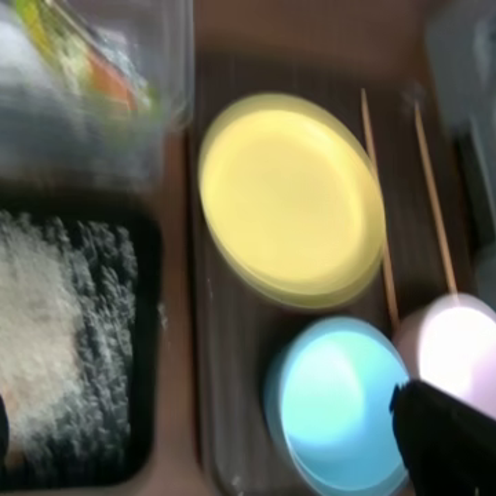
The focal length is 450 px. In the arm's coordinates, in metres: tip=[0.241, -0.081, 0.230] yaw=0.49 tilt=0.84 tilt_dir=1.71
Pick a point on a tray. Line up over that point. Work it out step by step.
Tray: at (245, 328)
Where the gripper would land: (69, 399)
Error right in the picture ≈ 0.132 m
Error up in the picture ≈ 0.056 m
Picture right, in the arm's axes = (cos(yaw), sin(yaw)) = (cos(0.49), sin(0.49)) = (0.882, 0.471)
Picture up, in the arm's axes = (-sin(yaw), cos(yaw)) = (-0.471, 0.882)
Move = error right × picture right + error up × picture up = 0.132 × (0.882, 0.471) + 0.056 × (-0.471, 0.882) = (0.090, 0.112) m
Goal = tip + move = (0.241, -0.081) + (0.090, 0.112) = (0.331, 0.031) m
Distance to move = √(0.090² + 0.112²) = 0.144 m
Lined up before moving (within 0.02 m)? 0.144 ≥ 0.02, so no
